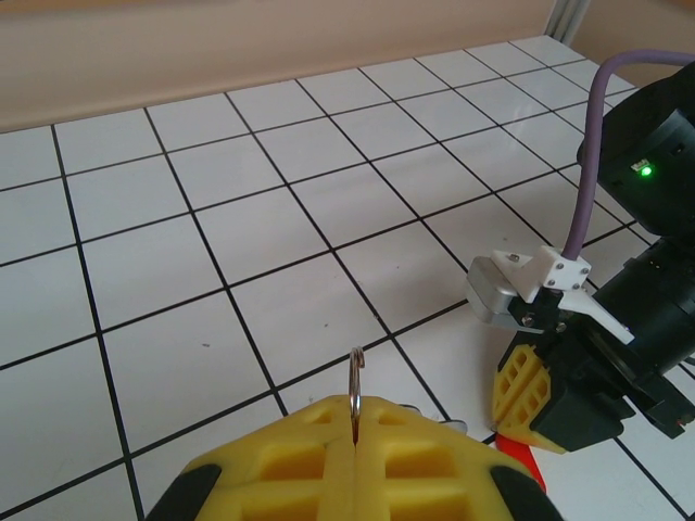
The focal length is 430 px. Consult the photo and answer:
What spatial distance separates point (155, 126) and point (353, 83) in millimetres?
269

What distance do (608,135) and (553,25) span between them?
725 mm

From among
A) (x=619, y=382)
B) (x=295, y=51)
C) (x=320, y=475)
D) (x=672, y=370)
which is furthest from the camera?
(x=295, y=51)

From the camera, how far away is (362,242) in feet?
1.326

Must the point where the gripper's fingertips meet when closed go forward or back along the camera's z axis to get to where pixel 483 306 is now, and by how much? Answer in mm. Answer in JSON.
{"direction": "forward", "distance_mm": 142}

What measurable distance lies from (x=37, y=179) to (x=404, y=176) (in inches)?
14.71

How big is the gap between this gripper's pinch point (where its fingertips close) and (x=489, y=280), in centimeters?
15.9

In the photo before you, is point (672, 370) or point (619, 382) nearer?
point (619, 382)

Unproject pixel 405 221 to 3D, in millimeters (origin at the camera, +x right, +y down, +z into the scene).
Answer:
(60, -41, 426)

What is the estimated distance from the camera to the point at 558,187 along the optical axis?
1.587 feet

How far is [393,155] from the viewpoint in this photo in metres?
0.496

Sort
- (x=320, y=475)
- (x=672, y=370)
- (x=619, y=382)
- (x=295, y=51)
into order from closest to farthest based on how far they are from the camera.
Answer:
(x=320, y=475) → (x=619, y=382) → (x=672, y=370) → (x=295, y=51)

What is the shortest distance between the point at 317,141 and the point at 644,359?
38.6 cm

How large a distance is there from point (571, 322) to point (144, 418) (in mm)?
275

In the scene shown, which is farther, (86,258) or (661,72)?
(661,72)

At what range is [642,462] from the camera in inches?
11.54

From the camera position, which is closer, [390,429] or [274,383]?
[390,429]

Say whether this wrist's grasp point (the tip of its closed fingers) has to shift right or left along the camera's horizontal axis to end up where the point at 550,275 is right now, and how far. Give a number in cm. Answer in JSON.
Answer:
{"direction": "right", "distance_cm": 9.6}

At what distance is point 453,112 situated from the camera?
0.569 metres

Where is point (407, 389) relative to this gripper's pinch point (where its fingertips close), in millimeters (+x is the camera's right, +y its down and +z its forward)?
(44, 58, 220)

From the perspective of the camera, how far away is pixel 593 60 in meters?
0.772

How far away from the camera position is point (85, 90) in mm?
506

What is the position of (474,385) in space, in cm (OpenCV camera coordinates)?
(9.6, 9.2, 32.0)

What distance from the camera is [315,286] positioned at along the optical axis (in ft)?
1.204

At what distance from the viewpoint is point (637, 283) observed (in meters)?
0.238

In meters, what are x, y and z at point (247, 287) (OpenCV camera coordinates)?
(-0.082, 0.020, 0.360)

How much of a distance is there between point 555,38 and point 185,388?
0.880 meters
